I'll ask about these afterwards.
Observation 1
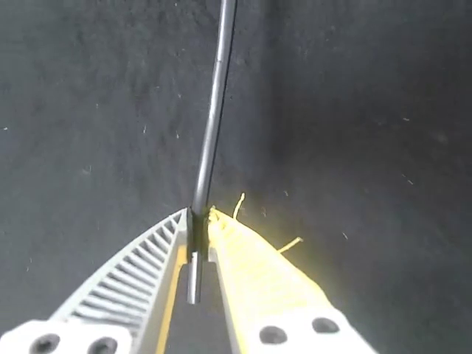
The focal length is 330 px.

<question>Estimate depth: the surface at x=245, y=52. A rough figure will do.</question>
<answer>Roughly 147mm</answer>
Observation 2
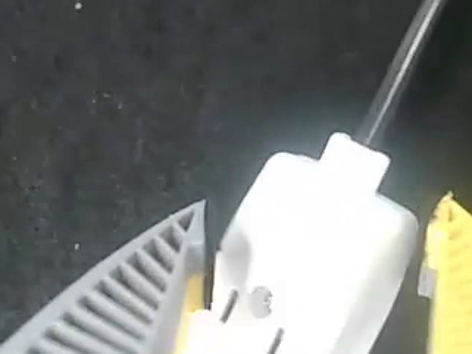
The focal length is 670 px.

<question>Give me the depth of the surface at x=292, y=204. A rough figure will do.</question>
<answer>Roughly 123mm</answer>
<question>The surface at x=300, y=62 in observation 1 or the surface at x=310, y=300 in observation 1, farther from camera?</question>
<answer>The surface at x=300, y=62 in observation 1</answer>
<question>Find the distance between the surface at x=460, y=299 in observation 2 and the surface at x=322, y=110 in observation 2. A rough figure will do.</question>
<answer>Roughly 49mm</answer>
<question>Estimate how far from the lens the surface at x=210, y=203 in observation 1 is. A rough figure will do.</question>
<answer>Roughly 173mm</answer>
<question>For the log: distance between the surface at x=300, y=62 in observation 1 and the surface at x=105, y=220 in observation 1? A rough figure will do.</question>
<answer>Roughly 141mm</answer>
